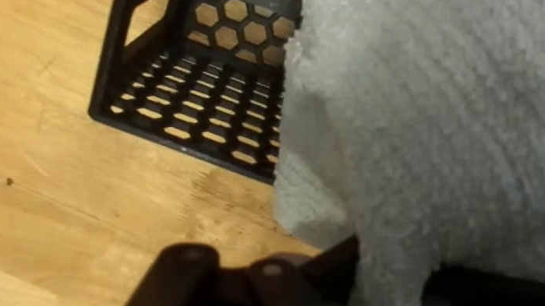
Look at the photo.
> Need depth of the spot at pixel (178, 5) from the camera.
322 mm
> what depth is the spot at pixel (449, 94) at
130 mm
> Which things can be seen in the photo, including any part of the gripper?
A perforated basket, a fluffy towel, a wooden surface and dark gripper parts
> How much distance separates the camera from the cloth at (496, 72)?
129 mm
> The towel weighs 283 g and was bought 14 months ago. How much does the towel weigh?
283 g
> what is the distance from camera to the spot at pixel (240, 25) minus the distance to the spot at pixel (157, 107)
77 mm
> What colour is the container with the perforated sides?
Black
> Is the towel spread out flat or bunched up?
The towel is bunched up.
